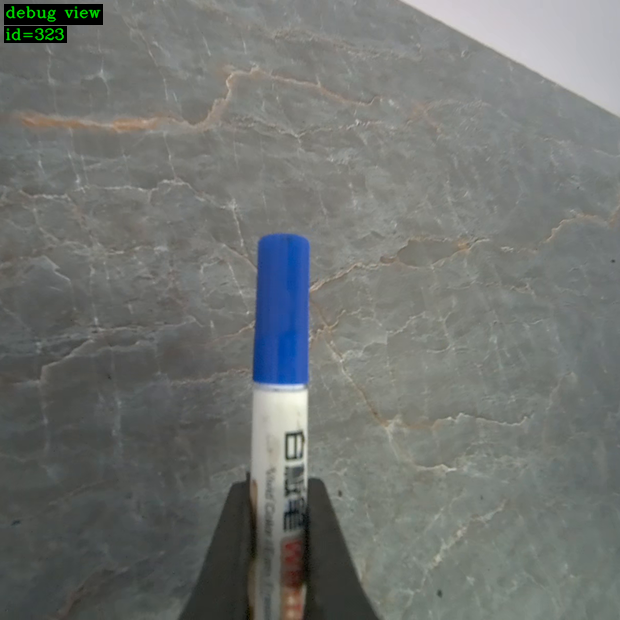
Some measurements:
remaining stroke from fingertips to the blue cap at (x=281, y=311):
0.5 inches
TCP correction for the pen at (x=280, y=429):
0.1 inches right / 1.1 inches up
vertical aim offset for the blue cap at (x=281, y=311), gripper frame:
1.9 inches up
